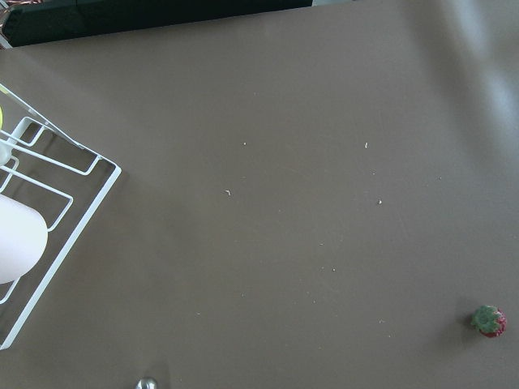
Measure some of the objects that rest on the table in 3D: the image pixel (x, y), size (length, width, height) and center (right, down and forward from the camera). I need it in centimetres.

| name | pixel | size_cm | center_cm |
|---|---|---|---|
| red strawberry | [490, 321] | [3.1, 2.7, 2.8] | [24.0, 13.4, 39.8] |

